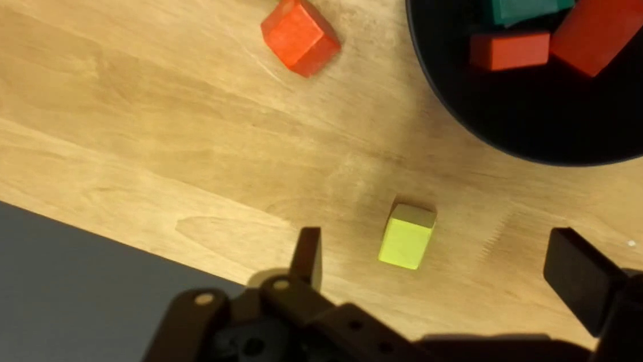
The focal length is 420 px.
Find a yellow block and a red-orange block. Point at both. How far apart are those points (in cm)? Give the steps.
Yellow block: at (410, 225), depth ~ 27.0 cm
Red-orange block: at (507, 50), depth ~ 21.6 cm
Offset across the image ~ 10.2 cm
Depth offset = 27.0 - 21.6 = 5.4 cm
Total distance = sqrt(offset across the image**2 + depth offset**2) = sqrt(10.2**2 + 5.4**2) = 11.5 cm
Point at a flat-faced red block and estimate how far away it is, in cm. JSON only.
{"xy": [301, 39], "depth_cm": 22.4}
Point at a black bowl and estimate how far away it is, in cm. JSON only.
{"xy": [565, 119], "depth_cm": 22.2}
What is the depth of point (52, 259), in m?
0.35
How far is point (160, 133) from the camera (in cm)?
29.1
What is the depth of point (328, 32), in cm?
23.4
